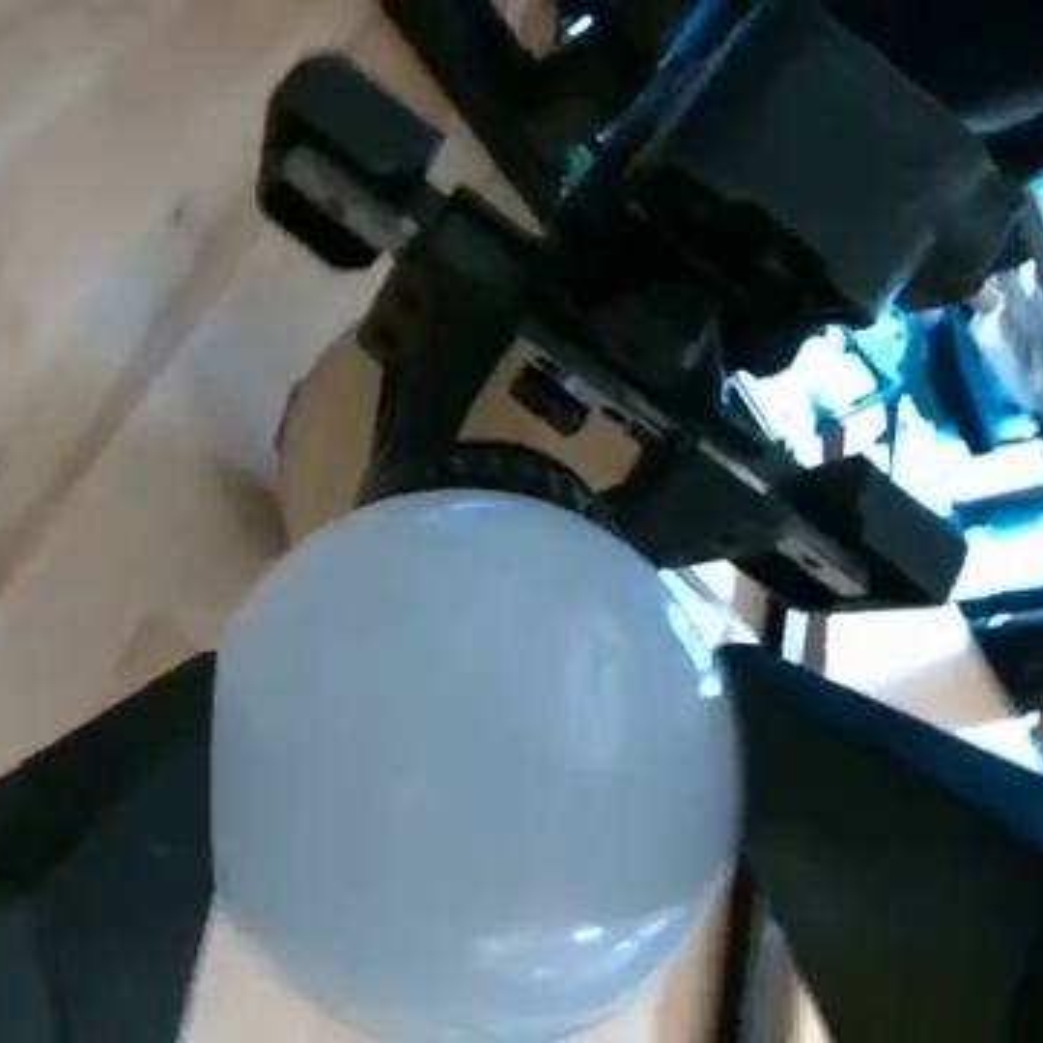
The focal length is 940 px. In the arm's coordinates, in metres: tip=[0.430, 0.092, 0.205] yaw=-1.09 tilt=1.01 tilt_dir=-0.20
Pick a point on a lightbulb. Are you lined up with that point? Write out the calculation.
Lightbulb: at (473, 760)
Where the gripper would land if lowered vertically: (488, 683)
Gap right in the image ≈ -0.019 m
Gap up in the image ≈ -0.011 m
Image right, in the arm's axes = (cos(yaw), sin(yaw)) = (cos(-1.09), sin(-1.09)) = (0.462, -0.887)
Image up, in the arm's axes = (-sin(yaw), cos(yaw)) = (0.887, 0.462)
Move = gap right · image right + gap up · image up = -0.019 · (0.462, -0.887) + (-0.011) · (0.887, 0.462) = (-0.019, 0.012) m
New position = tip + move = (0.430, 0.092) + (-0.019, 0.012) = (0.411, 0.104) m
Distance to move = √((-0.019)² + 0.012²) = 0.022 m
Lined up (within 0.02 m)? 0.022 ≥ 0.02, so no
